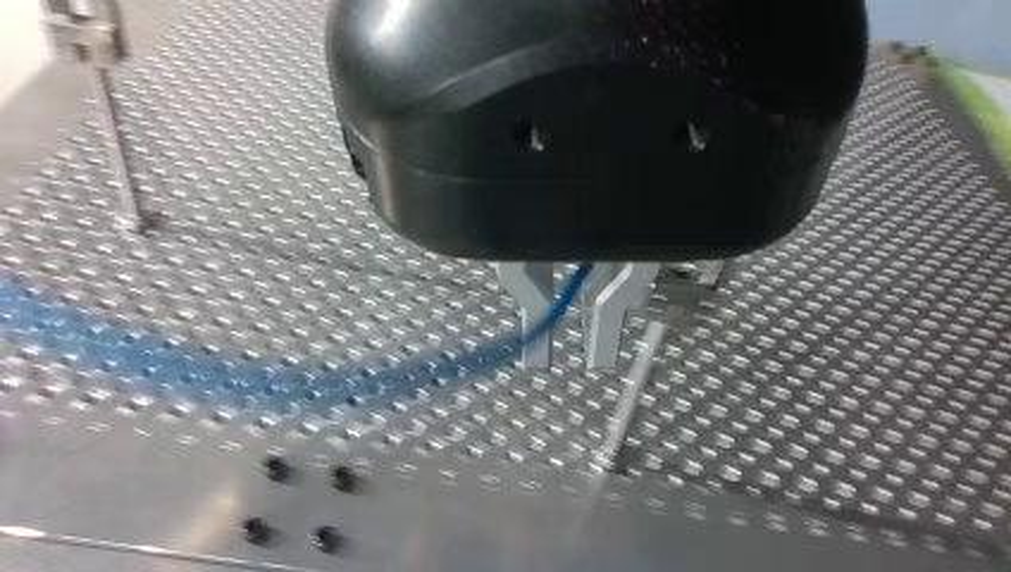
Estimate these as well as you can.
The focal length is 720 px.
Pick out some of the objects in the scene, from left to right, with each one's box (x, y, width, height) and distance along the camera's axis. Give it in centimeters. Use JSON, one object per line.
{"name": "metal rod", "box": [88, 64, 55, 167], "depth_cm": 43.1}
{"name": "black screw", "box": [241, 517, 31, 29], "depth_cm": 30.7}
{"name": "black screw", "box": [262, 455, 29, 26], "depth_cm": 32.8}
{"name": "black screw", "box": [312, 527, 31, 26], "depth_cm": 30.9}
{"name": "black screw", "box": [331, 465, 24, 28], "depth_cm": 33.0}
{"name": "metal rod", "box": [601, 322, 67, 148], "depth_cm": 33.8}

